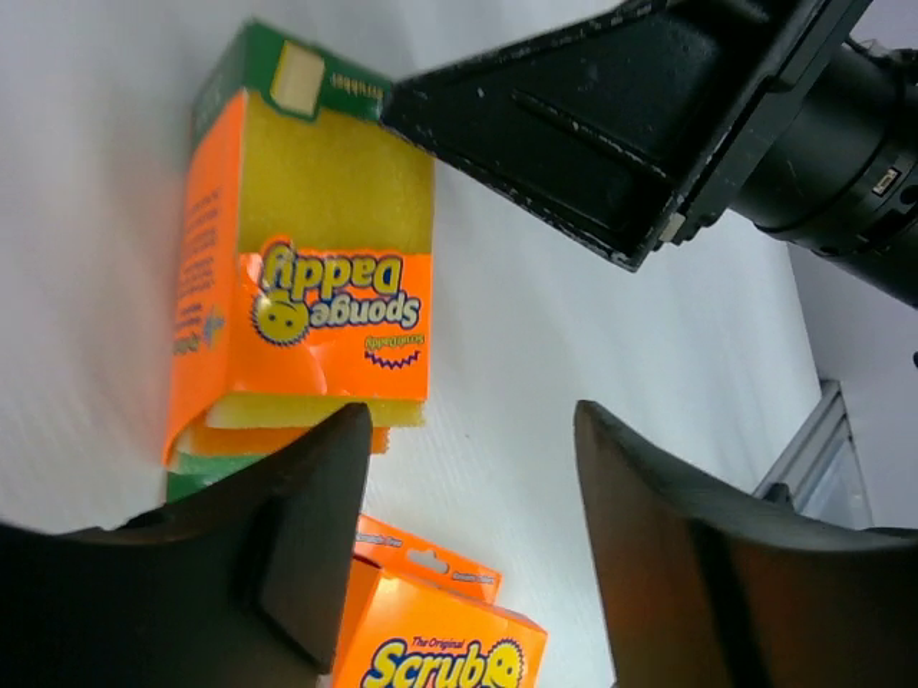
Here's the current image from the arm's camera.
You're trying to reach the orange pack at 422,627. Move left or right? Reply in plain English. Relative to the gripper, the orange pack at 422,627 is on the left.
